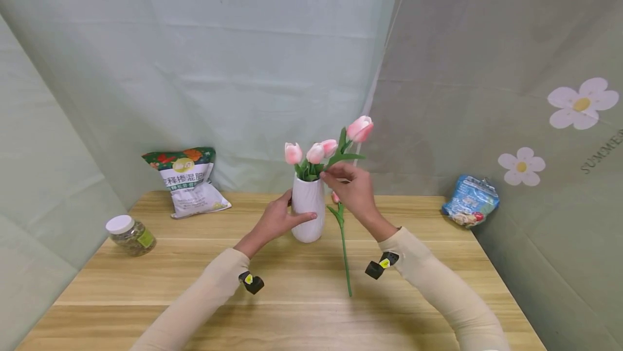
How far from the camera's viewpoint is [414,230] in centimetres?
67.2

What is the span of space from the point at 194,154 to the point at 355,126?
49.7cm

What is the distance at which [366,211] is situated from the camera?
15.72 inches

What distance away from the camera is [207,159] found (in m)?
0.645

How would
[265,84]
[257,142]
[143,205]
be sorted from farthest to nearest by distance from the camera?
1. [143,205]
2. [257,142]
3. [265,84]

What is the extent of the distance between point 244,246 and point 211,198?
295 mm

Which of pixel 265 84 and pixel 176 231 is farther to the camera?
pixel 176 231

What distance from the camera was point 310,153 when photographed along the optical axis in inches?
15.94

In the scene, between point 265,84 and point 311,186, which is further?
point 265,84

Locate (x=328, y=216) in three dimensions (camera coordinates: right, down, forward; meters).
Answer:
(0.022, 0.137, 0.692)

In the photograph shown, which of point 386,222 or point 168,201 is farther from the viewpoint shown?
point 168,201

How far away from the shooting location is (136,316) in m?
0.476

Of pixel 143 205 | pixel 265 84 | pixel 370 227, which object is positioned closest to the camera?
pixel 370 227

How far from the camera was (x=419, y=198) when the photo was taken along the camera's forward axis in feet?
2.567

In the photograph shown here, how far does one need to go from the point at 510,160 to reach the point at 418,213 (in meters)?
0.287

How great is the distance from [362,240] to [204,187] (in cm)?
47.5

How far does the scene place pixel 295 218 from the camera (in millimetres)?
487

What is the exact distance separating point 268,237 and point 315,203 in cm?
12.2

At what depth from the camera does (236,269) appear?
0.399 m

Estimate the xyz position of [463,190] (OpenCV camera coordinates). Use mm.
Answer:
(428, 48, 687)

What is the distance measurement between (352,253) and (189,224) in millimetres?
459

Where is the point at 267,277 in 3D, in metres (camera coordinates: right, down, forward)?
(-0.125, 0.261, 0.530)

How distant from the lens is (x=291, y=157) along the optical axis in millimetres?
415
